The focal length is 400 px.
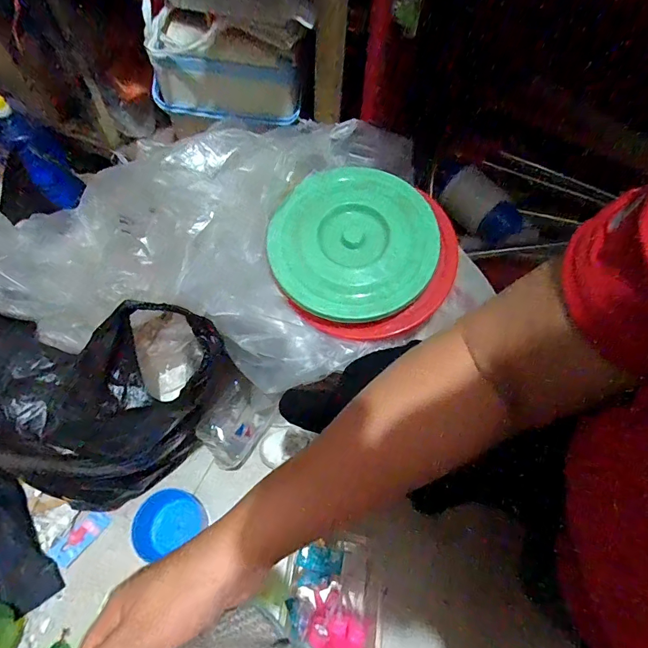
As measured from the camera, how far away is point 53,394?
0.476 meters

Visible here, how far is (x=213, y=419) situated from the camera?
0.660 metres

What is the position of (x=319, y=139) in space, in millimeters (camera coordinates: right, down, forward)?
(-6, -265, 583)

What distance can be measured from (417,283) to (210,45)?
1.617 ft

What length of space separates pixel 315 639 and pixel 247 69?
86.0cm

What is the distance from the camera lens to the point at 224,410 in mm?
680

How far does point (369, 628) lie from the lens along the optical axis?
580mm

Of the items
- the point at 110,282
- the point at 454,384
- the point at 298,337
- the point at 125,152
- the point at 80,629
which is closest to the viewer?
the point at 454,384

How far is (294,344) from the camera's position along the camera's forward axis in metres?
0.518

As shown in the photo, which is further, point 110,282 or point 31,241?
point 31,241

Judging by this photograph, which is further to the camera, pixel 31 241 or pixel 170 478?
pixel 170 478

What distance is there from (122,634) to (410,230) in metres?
0.486

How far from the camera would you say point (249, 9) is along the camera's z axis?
1.964 ft

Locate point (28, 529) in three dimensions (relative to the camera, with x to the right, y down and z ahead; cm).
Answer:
(-49.7, 34.5, 66.8)

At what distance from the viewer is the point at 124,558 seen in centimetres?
67.4

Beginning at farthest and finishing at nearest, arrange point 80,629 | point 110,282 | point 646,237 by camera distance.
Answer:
point 80,629 → point 110,282 → point 646,237

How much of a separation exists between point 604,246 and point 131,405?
1.524ft

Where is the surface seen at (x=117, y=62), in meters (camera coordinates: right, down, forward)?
(-0.418, -0.529, 0.829)

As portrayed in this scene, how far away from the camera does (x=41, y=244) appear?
1.816 feet

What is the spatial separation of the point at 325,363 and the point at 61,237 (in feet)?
1.360

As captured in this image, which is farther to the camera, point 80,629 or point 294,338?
point 80,629

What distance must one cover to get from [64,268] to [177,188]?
193 millimetres

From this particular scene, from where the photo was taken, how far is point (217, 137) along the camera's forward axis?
2.238 ft
